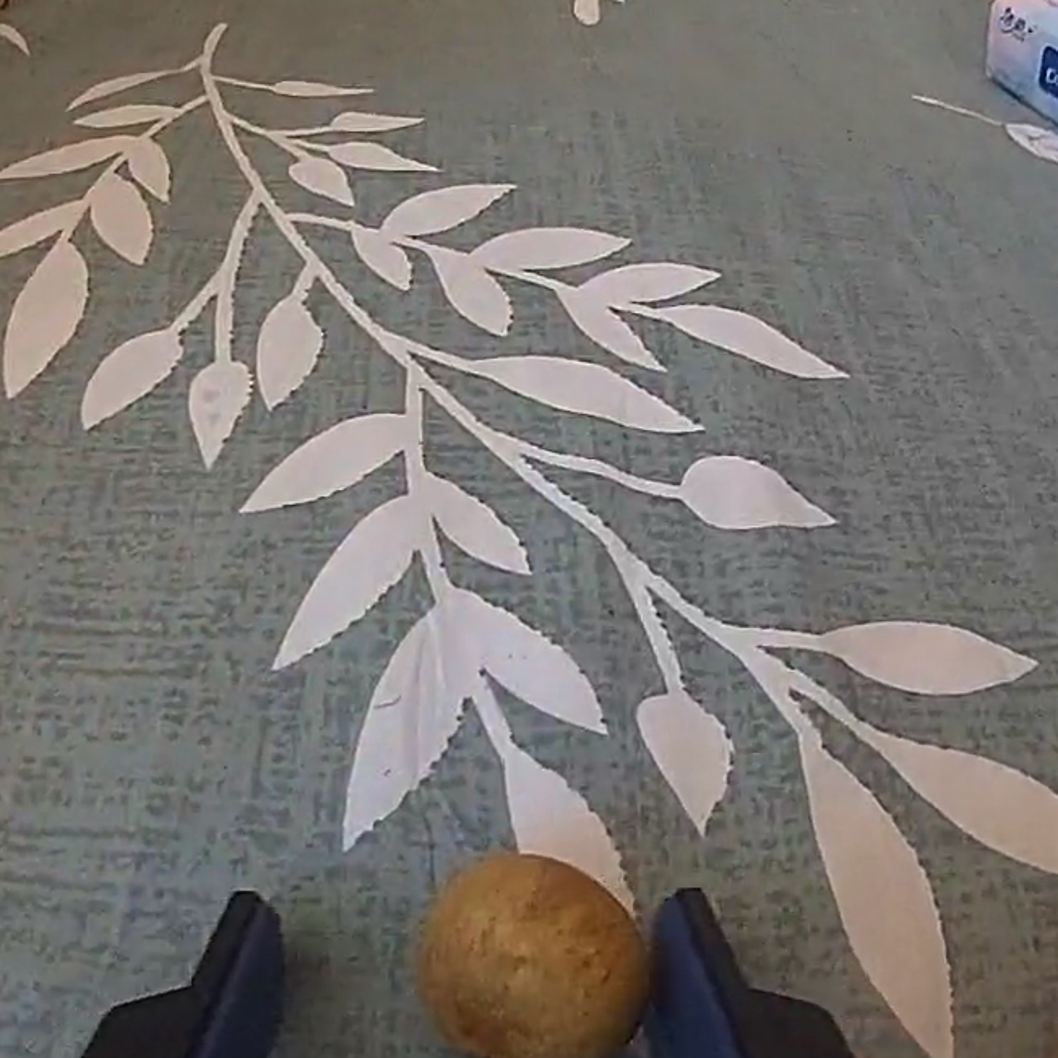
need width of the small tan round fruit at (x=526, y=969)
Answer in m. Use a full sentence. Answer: The real width of the small tan round fruit at (x=526, y=969) is roughly 0.027 m.
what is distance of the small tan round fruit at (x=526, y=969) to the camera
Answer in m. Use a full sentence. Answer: Looking through the camera, the small tan round fruit at (x=526, y=969) is about 0.102 m away.
